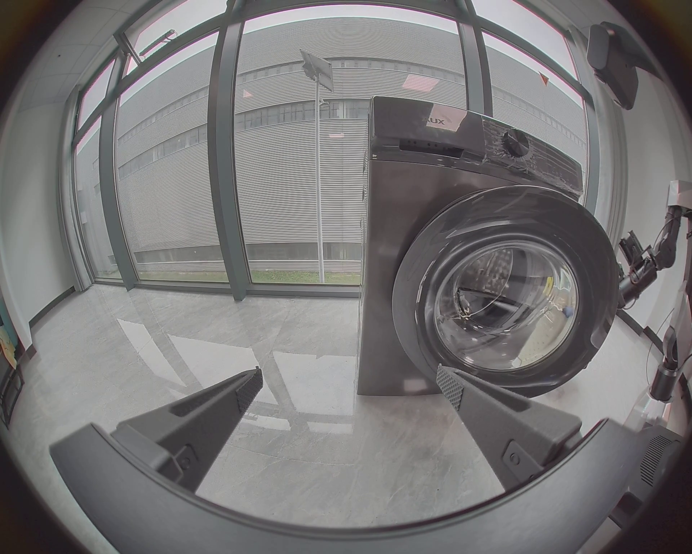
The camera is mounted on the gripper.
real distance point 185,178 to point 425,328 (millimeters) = 1597
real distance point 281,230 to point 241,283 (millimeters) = 453
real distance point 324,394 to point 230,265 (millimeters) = 938
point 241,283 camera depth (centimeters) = 116.7
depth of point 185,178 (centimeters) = 93.9
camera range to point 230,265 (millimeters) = 1067
